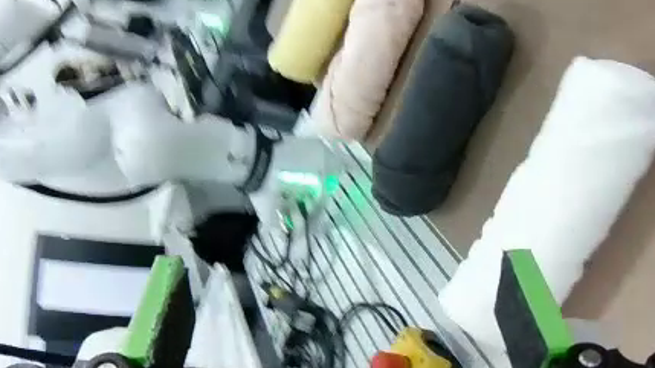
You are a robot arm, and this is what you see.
Q: Depth from the camera, the dark grey towel at (x=467, y=49) as reference: is the yellow towel at (x=304, y=43) closer or farther?
(A) closer
(B) farther
A: (B) farther
Q: If someone dragged the white towel at (x=603, y=133) to the yellow towel at (x=304, y=43), would that drag bring the object closer to the camera or farther from it?
(A) farther
(B) closer
A: (A) farther
Q: For the white towel at (x=603, y=133) to end up at the fluffy cream towel at (x=390, y=5), does it shift right or left?
(A) left
(B) right
A: (A) left
Q: Toward the white towel at (x=603, y=133): does the fluffy cream towel at (x=390, y=5) go closer to the camera or farther from the camera?
(A) closer
(B) farther
A: (A) closer
Q: Is the width of the dark grey towel at (x=467, y=49) shorter than 100 mm?
(A) Yes
(B) No
A: (A) Yes
